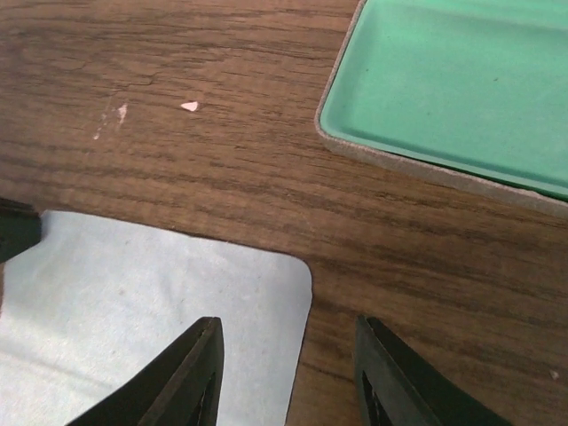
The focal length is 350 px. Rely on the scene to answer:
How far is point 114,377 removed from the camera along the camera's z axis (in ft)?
0.464

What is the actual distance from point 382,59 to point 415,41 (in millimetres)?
14

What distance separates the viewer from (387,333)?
0.081 metres

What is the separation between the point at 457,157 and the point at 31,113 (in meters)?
0.211

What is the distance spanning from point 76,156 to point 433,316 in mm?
176

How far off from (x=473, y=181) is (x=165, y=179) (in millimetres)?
124

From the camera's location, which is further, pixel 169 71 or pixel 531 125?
pixel 169 71

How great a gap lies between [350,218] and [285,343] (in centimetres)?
5.3

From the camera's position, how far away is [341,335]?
12.6cm

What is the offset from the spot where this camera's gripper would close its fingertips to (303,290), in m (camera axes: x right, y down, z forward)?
(0.007, -0.005, 0.037)

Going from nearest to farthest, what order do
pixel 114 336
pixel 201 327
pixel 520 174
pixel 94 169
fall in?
pixel 201 327, pixel 520 174, pixel 114 336, pixel 94 169

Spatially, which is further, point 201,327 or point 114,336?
point 114,336

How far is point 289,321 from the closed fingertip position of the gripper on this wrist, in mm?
37

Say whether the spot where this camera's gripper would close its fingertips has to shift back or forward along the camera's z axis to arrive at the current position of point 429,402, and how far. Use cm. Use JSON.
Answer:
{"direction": "back", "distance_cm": 4.0}

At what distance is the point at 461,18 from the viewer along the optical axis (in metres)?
0.131

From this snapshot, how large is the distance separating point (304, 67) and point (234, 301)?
105 millimetres

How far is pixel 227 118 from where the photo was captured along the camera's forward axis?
15.7cm

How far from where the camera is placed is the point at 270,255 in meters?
0.138

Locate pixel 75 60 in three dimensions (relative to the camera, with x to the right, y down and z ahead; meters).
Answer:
(-0.112, -0.083, 0.186)

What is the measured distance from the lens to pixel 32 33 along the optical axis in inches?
7.81

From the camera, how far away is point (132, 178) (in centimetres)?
16.1

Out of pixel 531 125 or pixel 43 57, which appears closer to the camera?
pixel 531 125

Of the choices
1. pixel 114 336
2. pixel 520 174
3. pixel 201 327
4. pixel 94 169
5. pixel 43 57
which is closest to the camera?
pixel 201 327

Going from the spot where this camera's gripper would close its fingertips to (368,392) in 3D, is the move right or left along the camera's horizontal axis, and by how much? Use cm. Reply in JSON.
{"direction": "right", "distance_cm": 2.1}

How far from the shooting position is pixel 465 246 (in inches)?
4.86

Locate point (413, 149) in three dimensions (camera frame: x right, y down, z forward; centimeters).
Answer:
(5.1, -2.5, 13.4)

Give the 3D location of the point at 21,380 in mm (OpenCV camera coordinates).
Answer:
(-114, 73, 150)
